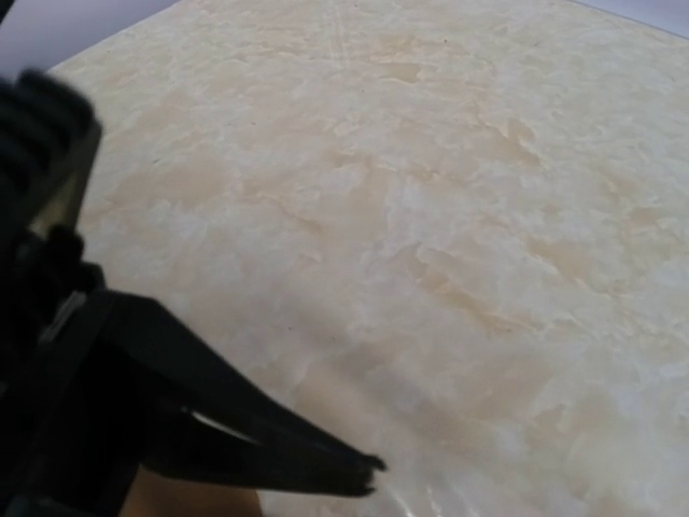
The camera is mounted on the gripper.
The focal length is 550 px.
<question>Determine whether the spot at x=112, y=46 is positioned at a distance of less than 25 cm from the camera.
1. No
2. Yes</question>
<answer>1</answer>
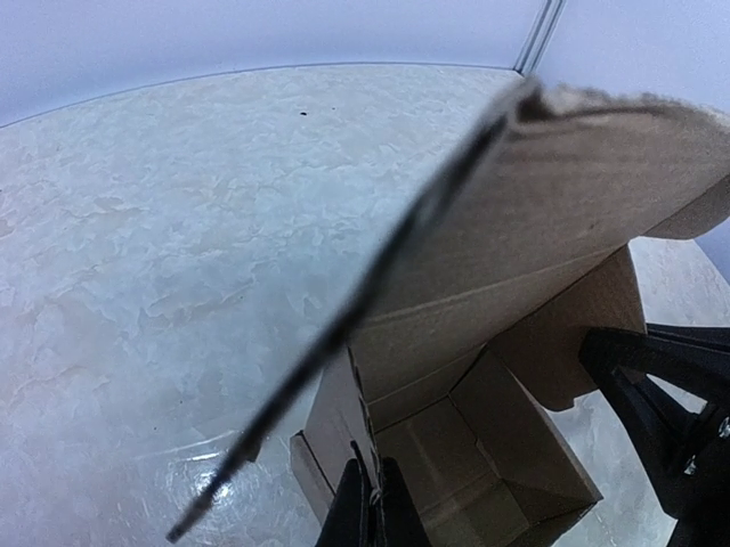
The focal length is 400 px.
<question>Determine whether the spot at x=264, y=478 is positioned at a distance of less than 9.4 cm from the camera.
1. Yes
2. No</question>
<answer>2</answer>
